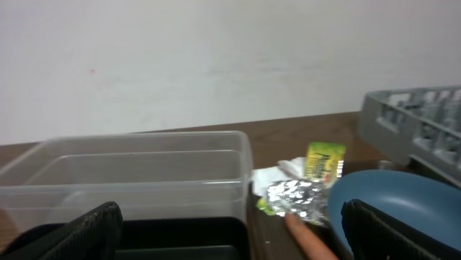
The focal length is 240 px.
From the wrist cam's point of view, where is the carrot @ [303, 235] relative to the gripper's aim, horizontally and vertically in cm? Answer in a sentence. The gripper is lined up with the carrot @ [303, 235] once it moves 8.8cm right and 16.8cm down.
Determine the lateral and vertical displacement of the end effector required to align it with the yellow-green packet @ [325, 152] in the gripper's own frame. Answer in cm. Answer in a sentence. Aligning the claw with the yellow-green packet @ [325, 152] in the gripper's own frame takes 14.5cm right and 11.8cm down.
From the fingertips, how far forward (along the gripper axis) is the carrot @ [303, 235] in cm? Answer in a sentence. Along where the gripper points, the separation between its tips and the carrot @ [303, 235] is 13.0cm.
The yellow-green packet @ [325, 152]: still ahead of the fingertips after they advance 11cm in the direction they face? Yes.
